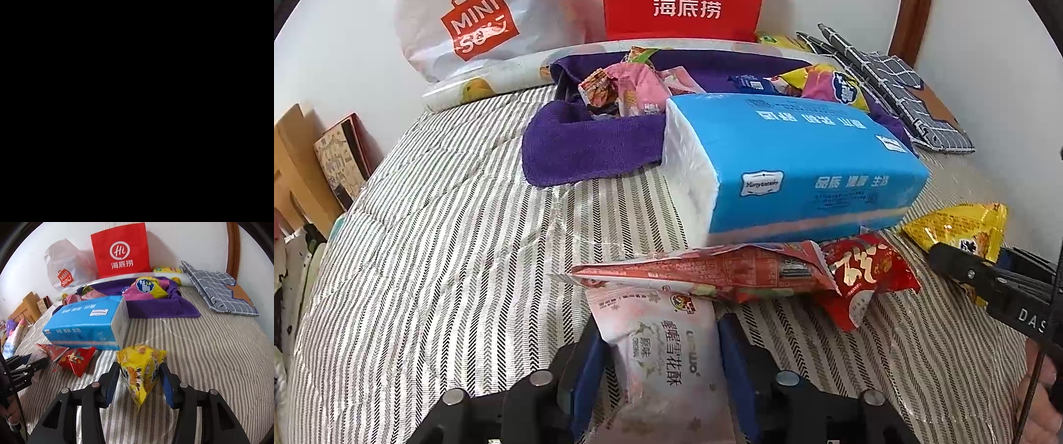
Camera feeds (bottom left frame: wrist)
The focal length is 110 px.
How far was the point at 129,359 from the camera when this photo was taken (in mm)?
99

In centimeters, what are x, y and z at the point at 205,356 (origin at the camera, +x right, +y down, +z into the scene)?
(10.1, 2.8, 13.7)

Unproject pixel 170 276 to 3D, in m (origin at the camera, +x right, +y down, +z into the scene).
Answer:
(0.115, -0.225, 0.328)

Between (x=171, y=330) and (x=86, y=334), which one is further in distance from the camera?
(x=171, y=330)

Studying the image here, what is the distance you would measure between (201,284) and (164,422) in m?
0.334

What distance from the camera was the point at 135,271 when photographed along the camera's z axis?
368 mm

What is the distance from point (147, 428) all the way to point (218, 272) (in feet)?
1.999

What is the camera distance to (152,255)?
0.393 metres

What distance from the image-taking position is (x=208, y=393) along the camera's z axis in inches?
2.48

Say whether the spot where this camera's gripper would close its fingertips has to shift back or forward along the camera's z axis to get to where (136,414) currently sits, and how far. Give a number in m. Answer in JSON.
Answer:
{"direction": "back", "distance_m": 0.034}

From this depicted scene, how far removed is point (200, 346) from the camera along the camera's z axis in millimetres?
150

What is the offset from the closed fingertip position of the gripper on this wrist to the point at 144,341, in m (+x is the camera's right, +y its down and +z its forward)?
(0.008, -0.032, 0.041)

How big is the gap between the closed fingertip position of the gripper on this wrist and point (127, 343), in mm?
53

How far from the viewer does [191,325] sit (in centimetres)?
18.7

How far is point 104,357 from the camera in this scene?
15.2 cm

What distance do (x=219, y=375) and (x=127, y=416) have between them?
0.435 ft

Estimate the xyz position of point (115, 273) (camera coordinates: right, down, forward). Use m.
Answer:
(-0.105, -0.281, 0.382)

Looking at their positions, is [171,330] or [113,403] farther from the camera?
[171,330]

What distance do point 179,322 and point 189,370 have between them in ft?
0.341

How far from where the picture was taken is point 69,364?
0.120 m

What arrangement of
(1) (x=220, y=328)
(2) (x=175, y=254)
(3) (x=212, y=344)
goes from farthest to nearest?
(2) (x=175, y=254) > (1) (x=220, y=328) > (3) (x=212, y=344)

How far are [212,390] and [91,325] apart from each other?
14.6 centimetres

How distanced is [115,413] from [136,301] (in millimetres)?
184

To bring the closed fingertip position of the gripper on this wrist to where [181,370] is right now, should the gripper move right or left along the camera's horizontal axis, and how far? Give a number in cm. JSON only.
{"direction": "right", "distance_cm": 5.5}

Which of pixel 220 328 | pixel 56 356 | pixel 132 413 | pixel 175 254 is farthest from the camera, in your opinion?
pixel 175 254

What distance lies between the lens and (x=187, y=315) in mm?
202

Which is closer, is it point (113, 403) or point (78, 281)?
point (113, 403)
